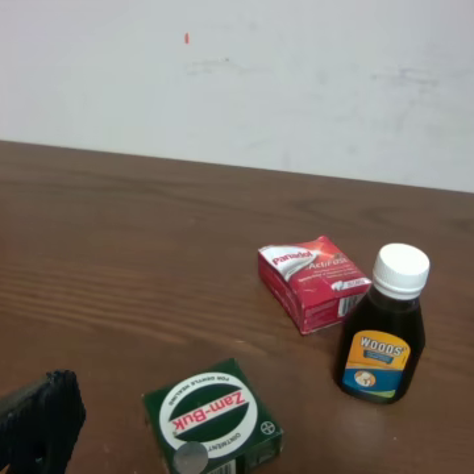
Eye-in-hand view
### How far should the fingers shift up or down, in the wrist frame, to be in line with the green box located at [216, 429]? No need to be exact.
down: 13 cm

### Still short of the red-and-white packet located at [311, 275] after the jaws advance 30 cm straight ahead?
no

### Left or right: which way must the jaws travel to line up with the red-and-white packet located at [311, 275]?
right

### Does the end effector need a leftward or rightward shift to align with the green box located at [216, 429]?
left

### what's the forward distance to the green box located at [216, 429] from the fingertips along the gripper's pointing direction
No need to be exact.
10 cm

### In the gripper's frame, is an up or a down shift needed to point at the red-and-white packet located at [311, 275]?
down

